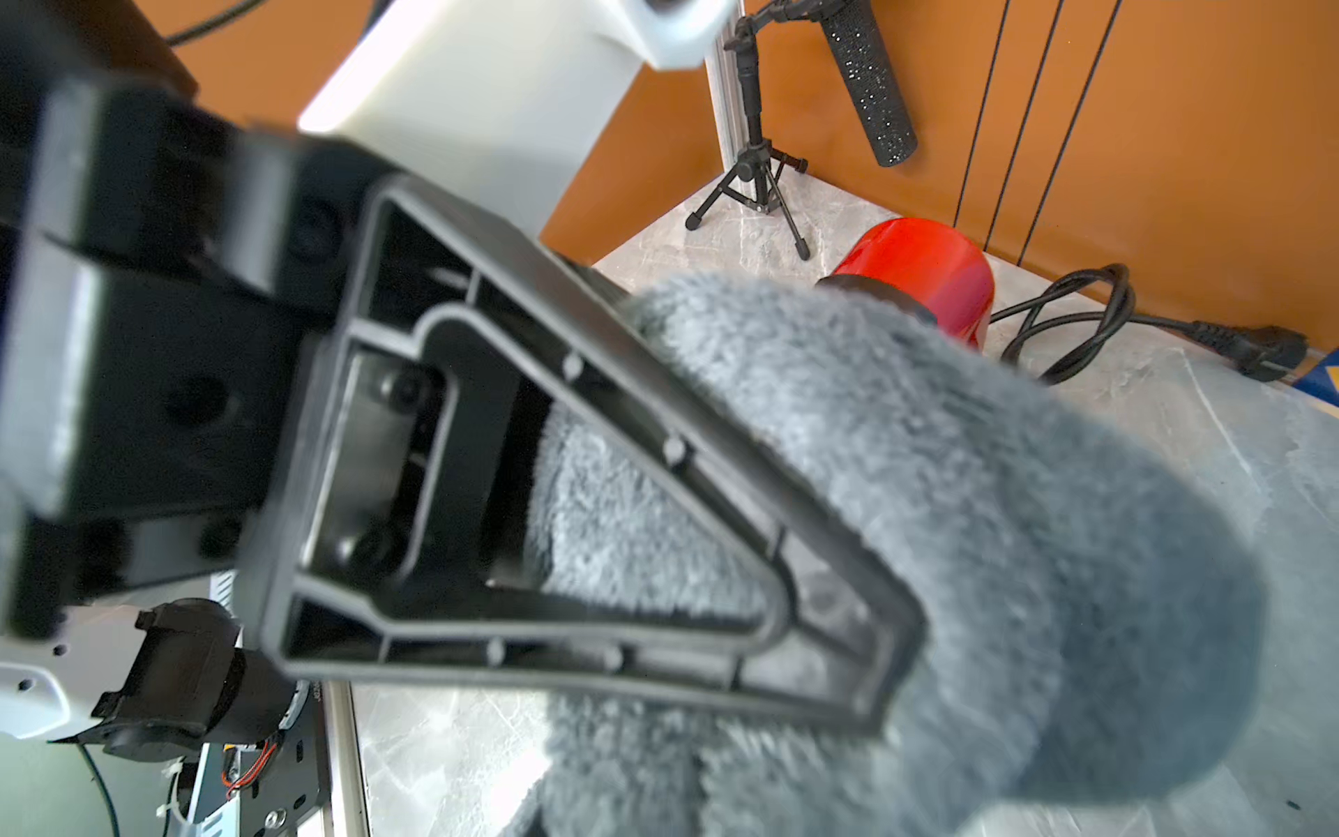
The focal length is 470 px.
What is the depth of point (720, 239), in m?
0.598
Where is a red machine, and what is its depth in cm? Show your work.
Pixel: (913, 263)
Edge pixels: (856, 244), (992, 299)
Size in pixels = sqrt((992 - 856)^2 + (299 - 244)^2) = 147 px
Real size ≈ 7.3 cm
Depth = focal length * real size / size in pixels = 470 * 7.3 / 147 = 23.3 cm
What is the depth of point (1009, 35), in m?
0.373
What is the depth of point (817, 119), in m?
0.580
